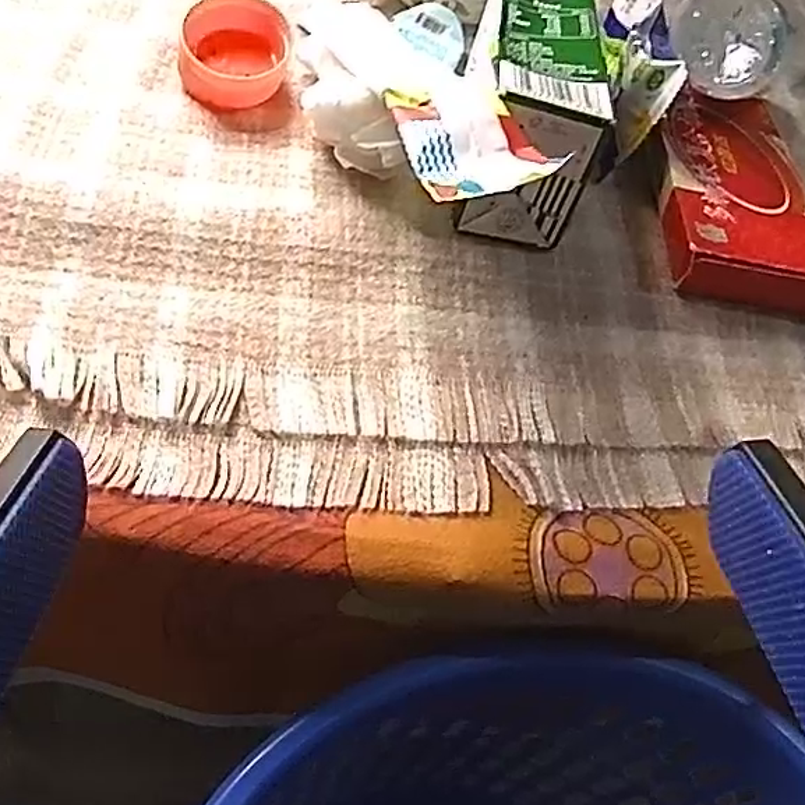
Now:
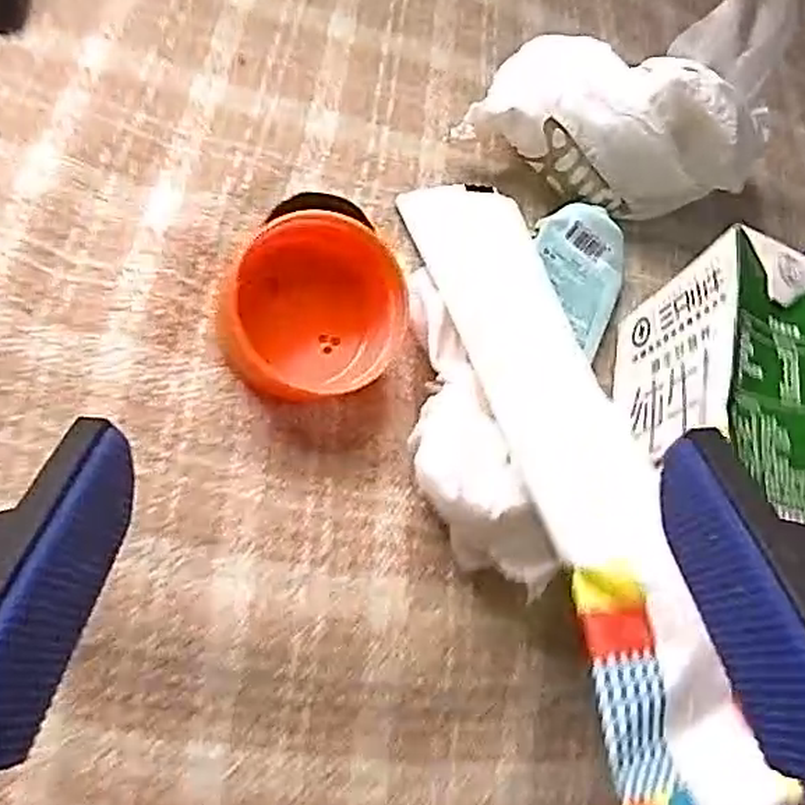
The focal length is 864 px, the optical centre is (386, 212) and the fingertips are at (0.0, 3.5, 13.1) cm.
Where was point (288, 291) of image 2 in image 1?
[223, 54]
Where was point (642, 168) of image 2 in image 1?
out of view
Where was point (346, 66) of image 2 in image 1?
out of view
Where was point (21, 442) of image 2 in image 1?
[56, 137]
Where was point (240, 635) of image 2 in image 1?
[197, 219]
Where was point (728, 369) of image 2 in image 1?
[498, 20]
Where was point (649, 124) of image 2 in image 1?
out of view
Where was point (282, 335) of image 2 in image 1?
[221, 68]
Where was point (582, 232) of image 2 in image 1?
[427, 18]
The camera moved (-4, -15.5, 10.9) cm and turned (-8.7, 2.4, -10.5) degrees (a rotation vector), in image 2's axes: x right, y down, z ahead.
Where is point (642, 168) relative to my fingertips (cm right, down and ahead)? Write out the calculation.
Same point in image 1: out of view, so can't triangulate
Estimated depth: about 27.9 cm
Right of the camera: about 8.5 cm
Down from the camera: about -1.5 cm
Offset = (right, down, depth) - fingertips = (8.5, -1.5, 27.9) - (0.0, 3.5, 13.1) = (8.5, -5.0, 14.8) cm
Between the fingers? no
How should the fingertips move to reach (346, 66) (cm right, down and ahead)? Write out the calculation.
Same point in image 1: out of view, so can't triangulate
Estimated depth: about 30.2 cm
Right of the camera = (x - centre x) * depth / focal length = (346 - 386) * 30.2 / 864 = -1.4 cm
Down from the camera = (y - centre y) * depth / focal length = (66 - 212) * 30.2 / 864 = -5.1 cm
Offset = (right, down, depth) - fingertips = (-1.4, -5.1, 30.2) - (0.0, 3.5, 13.1) = (-1.4, -8.6, 17.1) cm
Between the fingers? no
